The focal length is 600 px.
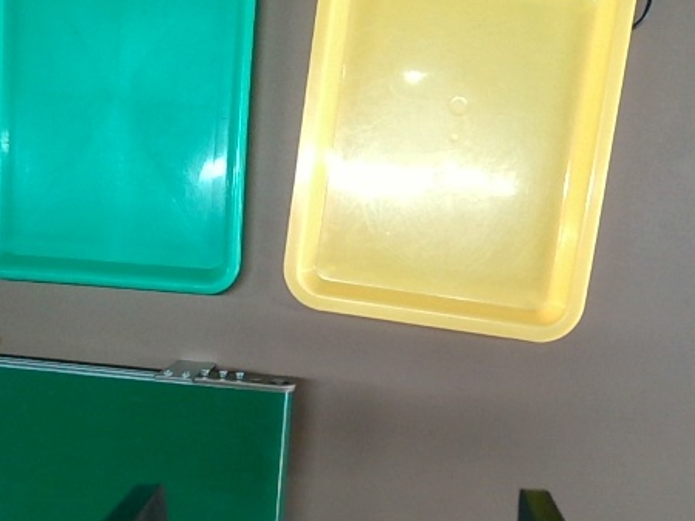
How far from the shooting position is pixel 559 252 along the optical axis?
20.80 inches

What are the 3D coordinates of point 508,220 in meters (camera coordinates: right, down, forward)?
(0.146, -0.036, 0.535)

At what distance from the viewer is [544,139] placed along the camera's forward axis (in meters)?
0.530

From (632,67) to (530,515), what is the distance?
1.644 ft

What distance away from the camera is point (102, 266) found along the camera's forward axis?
0.559 meters

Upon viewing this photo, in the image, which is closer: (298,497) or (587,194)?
(587,194)

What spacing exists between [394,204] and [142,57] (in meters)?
0.263

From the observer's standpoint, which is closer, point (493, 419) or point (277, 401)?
point (277, 401)

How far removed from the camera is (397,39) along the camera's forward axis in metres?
0.538

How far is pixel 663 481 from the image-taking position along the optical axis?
534mm

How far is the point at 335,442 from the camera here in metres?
0.558

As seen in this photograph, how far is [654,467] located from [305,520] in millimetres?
334

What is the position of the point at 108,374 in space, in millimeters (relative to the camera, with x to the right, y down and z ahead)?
(-197, 95, 503)

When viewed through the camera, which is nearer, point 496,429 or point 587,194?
point 587,194

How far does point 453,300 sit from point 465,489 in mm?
181

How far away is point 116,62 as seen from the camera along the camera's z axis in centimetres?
56.0

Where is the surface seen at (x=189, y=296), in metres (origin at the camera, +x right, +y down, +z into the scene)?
(-0.146, 0.034, 0.565)

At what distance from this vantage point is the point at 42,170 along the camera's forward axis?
571mm

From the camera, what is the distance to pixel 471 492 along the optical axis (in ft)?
1.804

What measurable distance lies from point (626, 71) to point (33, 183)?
54.8 cm

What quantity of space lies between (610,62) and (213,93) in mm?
347
